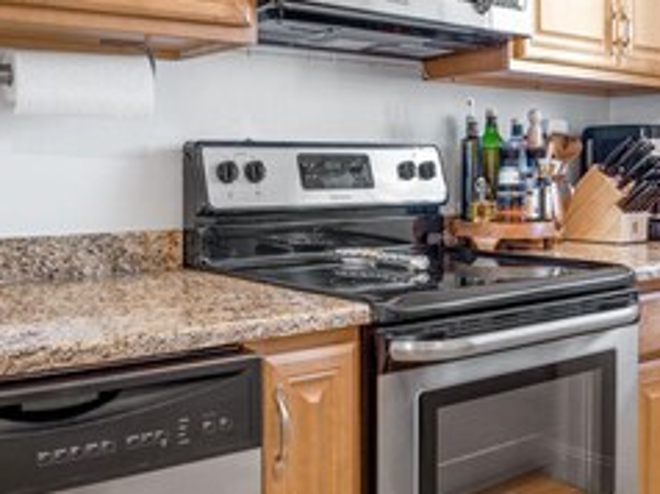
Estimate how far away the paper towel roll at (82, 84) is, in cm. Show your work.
Edges: (0, 78), (156, 84)
Real size ≈ 33.1 cm
Apparent size = sqrt((156 - 0)^2 + (84 - 78)^2) = 156 px
Focal length ≈ 820 px
Distance from the camera = focal length * real size / apparent size = 820 * 33.1 / 156 = 174.0 cm
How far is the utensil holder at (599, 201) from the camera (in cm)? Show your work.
Edges: (562, 217), (650, 217)
Real size ≈ 25.4 cm
Apparent size = 650 - 562 = 88 px
Distance from the camera = focal length * real size / apparent size = 820 * 25.4 / 88 = 236.7 cm
